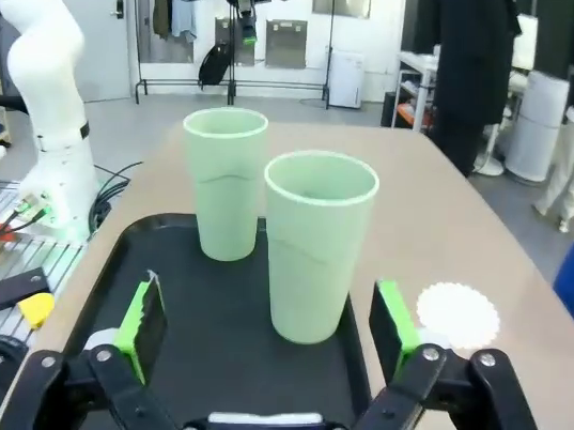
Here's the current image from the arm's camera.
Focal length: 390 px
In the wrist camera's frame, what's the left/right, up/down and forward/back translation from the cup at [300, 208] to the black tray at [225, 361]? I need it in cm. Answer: 5.8 to the left; 13.7 down; 5.5 forward
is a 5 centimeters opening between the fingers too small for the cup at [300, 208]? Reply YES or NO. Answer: YES
